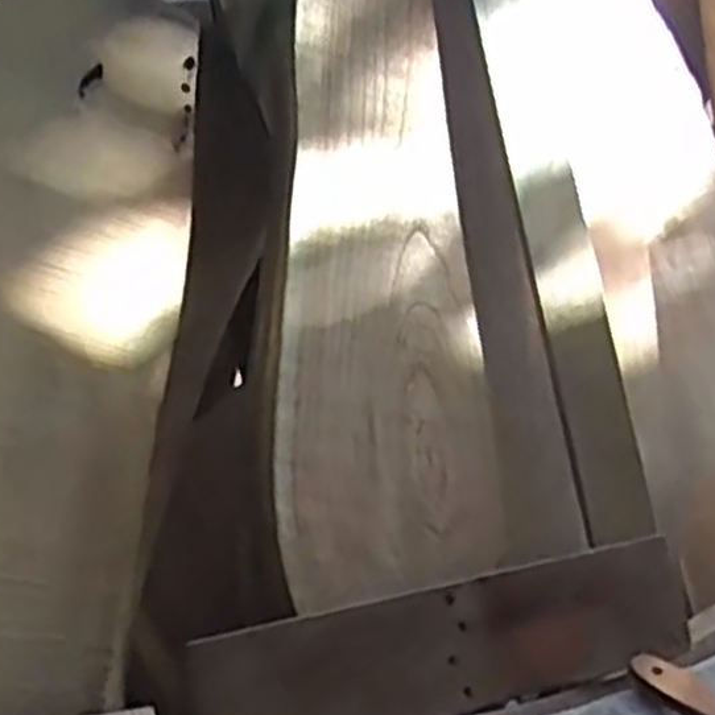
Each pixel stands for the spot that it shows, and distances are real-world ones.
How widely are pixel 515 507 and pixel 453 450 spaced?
0.205 feet

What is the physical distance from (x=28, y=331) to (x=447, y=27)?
1.285 ft

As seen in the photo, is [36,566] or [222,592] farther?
[222,592]

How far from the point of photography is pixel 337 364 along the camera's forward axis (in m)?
0.711

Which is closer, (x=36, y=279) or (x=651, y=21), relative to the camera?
(x=36, y=279)

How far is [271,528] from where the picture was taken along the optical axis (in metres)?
0.680

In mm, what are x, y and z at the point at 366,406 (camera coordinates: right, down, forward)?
(6, 35, 710)

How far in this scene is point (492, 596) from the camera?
27.53 inches

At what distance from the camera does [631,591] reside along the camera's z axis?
2.331 ft

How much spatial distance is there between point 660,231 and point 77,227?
22.26 inches

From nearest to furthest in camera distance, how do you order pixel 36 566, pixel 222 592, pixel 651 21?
pixel 36 566 → pixel 222 592 → pixel 651 21

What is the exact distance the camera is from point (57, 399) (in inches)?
25.48

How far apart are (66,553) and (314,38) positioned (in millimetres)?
400

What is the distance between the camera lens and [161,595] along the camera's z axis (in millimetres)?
704

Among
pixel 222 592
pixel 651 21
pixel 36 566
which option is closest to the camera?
pixel 36 566

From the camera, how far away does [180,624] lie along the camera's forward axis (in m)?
0.697

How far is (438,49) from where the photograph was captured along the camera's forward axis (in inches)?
30.54

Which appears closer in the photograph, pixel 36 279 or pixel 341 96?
pixel 36 279

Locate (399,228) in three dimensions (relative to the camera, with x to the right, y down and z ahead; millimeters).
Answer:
(31, -96, 748)

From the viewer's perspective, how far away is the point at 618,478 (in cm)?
73.9

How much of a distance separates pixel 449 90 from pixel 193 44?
0.198 m

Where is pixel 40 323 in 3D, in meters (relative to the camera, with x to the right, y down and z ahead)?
(-0.202, -0.022, 0.650)

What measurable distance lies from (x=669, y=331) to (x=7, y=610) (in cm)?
59.4
